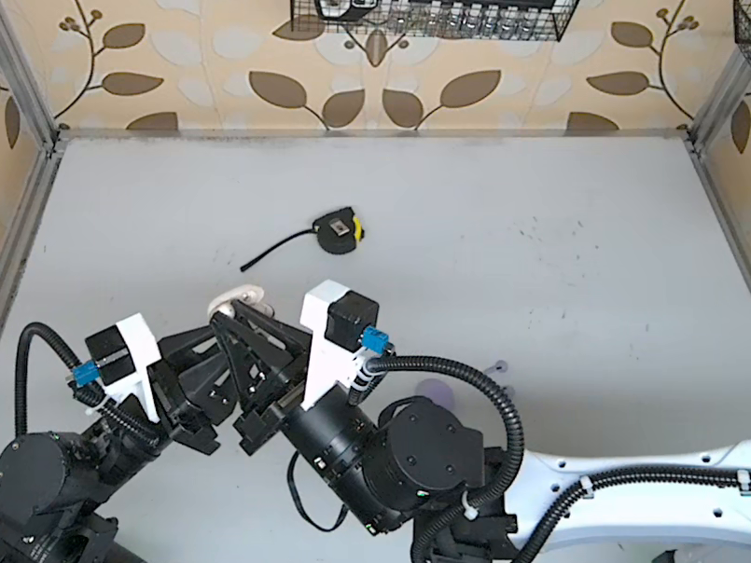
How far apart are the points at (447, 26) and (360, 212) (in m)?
0.344
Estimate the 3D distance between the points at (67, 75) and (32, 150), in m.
0.184
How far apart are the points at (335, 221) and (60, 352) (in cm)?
58.9
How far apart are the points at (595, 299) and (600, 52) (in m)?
0.406
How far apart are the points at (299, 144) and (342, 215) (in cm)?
20.5
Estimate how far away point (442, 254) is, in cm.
106.5
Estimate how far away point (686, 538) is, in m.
0.438
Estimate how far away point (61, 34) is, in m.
1.107
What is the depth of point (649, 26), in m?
1.093
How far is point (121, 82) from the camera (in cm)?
118.8
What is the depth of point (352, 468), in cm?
49.5
